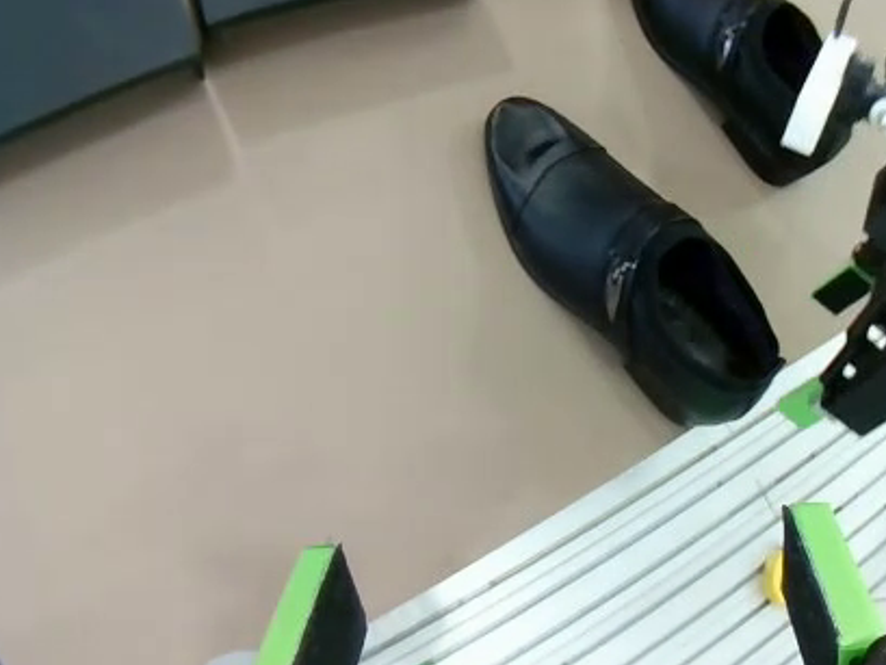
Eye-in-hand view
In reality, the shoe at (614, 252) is 0.096 metres wide.
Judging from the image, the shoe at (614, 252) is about 0.266 metres long.
